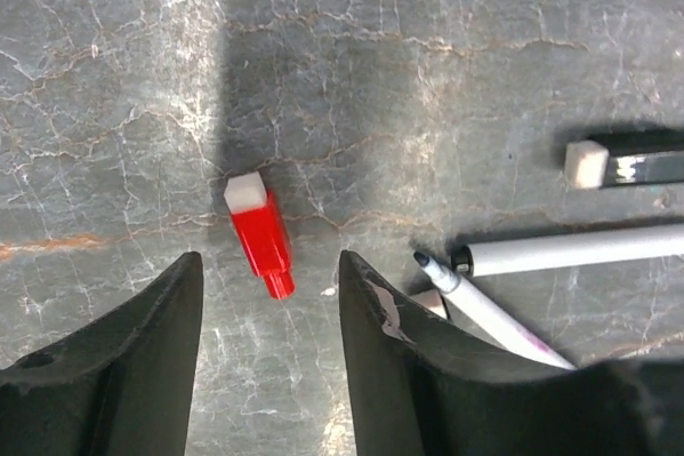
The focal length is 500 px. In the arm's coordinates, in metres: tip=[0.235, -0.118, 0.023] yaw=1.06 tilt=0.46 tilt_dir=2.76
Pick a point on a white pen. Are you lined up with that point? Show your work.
White pen: at (455, 286)
Going straight down, the gripper lands at: (270, 260)
Offset right in the picture ≈ 0.058 m
Offset up in the picture ≈ -0.012 m
Picture right, in the arm's axes = (cos(yaw), sin(yaw)) = (cos(1.06), sin(1.06)) = (0.489, 0.872)
Picture up, in the arm's axes = (-sin(yaw), cos(yaw)) = (-0.872, 0.489)
Move = offset right * picture right + offset up * picture up = 0.058 * (0.489, 0.872) + (-0.012) * (-0.872, 0.489) = (0.039, 0.045) m
Goal = tip + move = (0.235, -0.118) + (0.039, 0.045) = (0.274, -0.073) m
Length of the move = sqrt(0.039^2 + 0.045^2) = 0.060 m
Lined up (within 0.02 m)? 0.060 >= 0.02, so no
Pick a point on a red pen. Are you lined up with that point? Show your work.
Red pen: at (256, 218)
Going straight down, the gripper lands at: (270, 260)
Offset right in the picture ≈ -0.004 m
Offset up in the picture ≈ 0.014 m
Picture right, in the arm's axes = (cos(yaw), sin(yaw)) = (cos(1.06), sin(1.06)) = (0.489, 0.872)
Picture up, in the arm's axes = (-sin(yaw), cos(yaw)) = (-0.872, 0.489)
Move = offset right * picture right + offset up * picture up = -0.004 * (0.489, 0.872) + 0.014 * (-0.872, 0.489) = (-0.014, 0.003) m
Goal = tip + move = (0.235, -0.118) + (-0.014, 0.003) = (0.221, -0.115) m
Length of the move = sqrt((-0.014)^2 + 0.003^2) = 0.014 m
Lined up (within 0.02 m)? 0.014 < 0.02, so yes
